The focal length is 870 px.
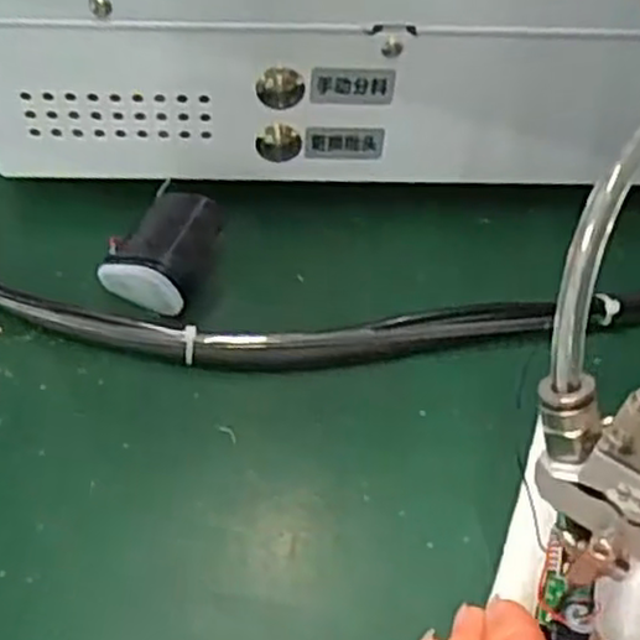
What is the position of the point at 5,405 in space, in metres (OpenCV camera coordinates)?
(-0.110, 0.030, 0.297)

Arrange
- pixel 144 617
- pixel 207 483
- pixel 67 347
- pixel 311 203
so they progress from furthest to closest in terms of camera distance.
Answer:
1. pixel 311 203
2. pixel 67 347
3. pixel 207 483
4. pixel 144 617

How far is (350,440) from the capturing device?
0.989ft

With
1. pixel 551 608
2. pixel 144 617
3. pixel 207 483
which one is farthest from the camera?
pixel 207 483

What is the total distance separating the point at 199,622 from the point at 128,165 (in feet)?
0.59

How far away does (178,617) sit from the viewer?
0.26 m

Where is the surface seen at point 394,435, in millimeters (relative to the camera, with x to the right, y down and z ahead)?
(26, 40, 303)

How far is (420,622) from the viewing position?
0.26m

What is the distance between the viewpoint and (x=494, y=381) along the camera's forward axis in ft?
1.03

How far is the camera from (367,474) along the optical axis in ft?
0.96

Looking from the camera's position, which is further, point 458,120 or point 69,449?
point 458,120

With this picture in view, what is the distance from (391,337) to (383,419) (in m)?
0.03

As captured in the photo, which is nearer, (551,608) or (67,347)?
(551,608)

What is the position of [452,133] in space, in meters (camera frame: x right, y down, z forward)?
(0.050, -0.070, 0.341)

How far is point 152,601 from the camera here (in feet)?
0.84

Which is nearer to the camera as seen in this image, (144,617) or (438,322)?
(144,617)

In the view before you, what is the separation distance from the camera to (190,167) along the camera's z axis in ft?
1.14

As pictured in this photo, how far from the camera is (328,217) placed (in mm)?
363

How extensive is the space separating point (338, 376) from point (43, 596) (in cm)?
12.7

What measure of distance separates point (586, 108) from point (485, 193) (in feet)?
0.17

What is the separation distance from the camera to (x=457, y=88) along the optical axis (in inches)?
12.80

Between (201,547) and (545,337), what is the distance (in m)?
0.15

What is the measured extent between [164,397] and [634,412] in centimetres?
17.2
